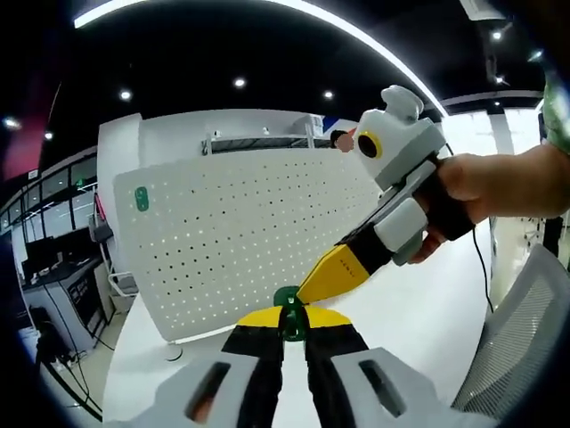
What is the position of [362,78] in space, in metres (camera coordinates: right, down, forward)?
(1.356, -2.579, 2.586)

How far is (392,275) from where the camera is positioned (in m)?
0.467

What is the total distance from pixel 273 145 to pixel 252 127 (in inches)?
20.10

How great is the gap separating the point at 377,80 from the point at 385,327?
13.088 feet

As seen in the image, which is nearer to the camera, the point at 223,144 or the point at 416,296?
the point at 416,296

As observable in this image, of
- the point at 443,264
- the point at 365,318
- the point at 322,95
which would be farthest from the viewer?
the point at 322,95

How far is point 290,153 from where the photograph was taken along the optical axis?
41.7 cm

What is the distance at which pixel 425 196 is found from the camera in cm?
10.5

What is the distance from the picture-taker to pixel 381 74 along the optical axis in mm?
2404

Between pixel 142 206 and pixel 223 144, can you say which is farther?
pixel 223 144

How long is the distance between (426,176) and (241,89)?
126.16 inches

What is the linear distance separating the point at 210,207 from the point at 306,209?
0.722 feet

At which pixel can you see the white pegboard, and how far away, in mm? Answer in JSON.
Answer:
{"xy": [240, 232], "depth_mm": 368}

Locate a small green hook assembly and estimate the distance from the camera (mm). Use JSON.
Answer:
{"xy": [289, 308], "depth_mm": 115}

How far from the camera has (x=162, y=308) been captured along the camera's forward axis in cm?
28.5

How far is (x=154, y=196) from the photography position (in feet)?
0.914

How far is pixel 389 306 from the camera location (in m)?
0.343

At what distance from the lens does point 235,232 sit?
0.363m

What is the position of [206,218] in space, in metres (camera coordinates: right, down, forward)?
(-0.158, 0.001, 0.332)
